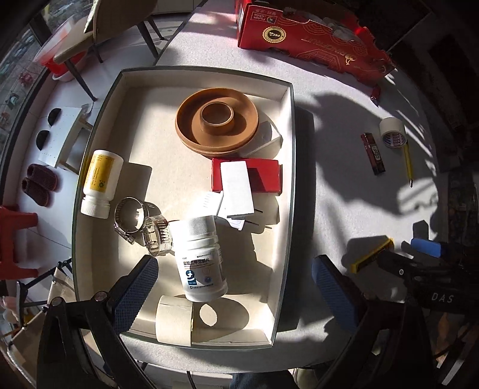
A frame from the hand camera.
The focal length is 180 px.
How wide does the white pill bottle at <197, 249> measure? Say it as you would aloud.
Four centimetres
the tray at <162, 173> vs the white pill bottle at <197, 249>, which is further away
The tray
